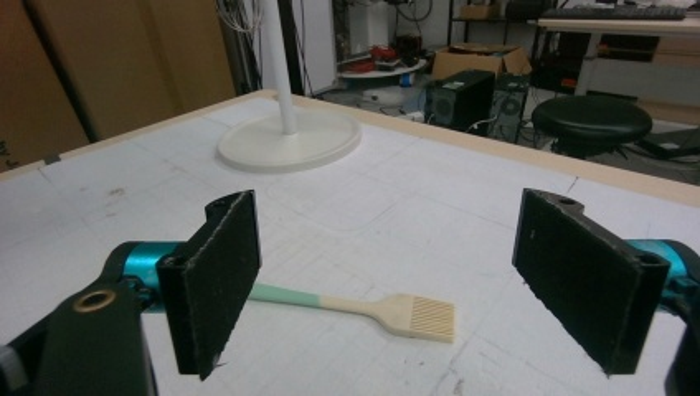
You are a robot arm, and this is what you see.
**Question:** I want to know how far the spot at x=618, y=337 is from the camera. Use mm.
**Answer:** 66 mm

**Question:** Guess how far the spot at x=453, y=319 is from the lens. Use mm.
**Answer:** 244 mm

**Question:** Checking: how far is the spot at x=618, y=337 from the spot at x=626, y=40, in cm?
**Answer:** 227.4 cm

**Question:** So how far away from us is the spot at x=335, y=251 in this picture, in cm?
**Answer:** 31.5 cm

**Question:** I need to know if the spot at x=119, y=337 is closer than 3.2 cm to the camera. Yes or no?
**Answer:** no

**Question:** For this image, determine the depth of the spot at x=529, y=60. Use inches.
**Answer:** 107.3 in

